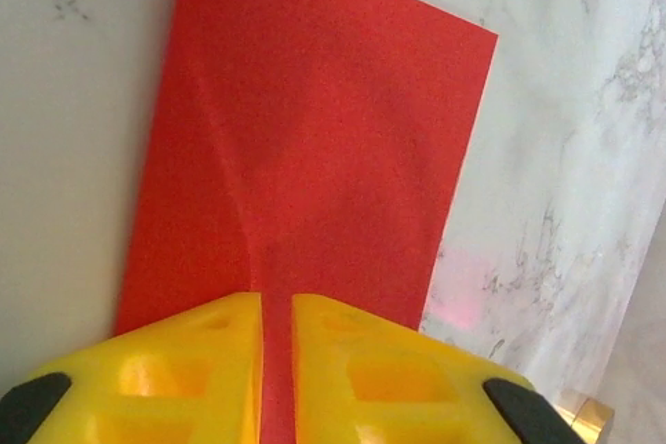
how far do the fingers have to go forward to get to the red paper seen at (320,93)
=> Around 1.6 centimetres forward.
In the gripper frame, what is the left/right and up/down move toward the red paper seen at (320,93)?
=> You'd move 0.7 centimetres right and 3.7 centimetres up.
